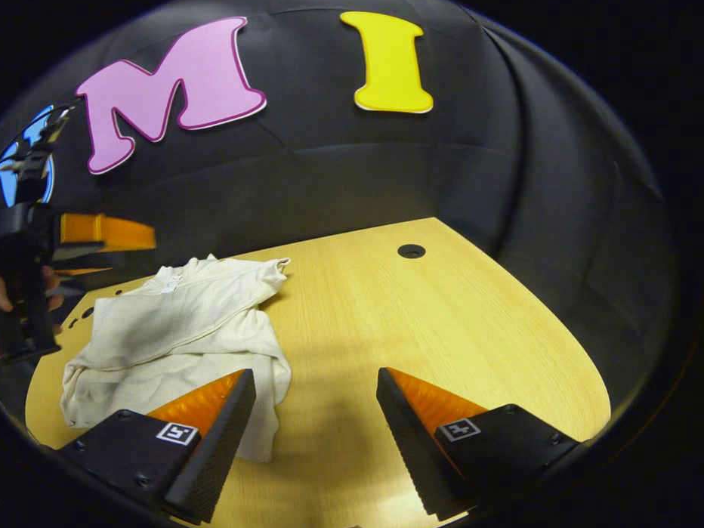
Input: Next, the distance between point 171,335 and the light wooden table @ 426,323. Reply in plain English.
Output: Somewhere around 386 millimetres.
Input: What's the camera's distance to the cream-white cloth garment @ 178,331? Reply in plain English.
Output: It's 301 millimetres away.
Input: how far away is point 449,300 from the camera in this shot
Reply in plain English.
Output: It's 345 millimetres away.
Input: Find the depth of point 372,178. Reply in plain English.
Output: Point 372,178 sits about 472 millimetres away.
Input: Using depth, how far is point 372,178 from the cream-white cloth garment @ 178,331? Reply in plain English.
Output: roughly 486 millimetres
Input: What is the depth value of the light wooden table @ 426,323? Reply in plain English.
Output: I'd estimate 311 millimetres.
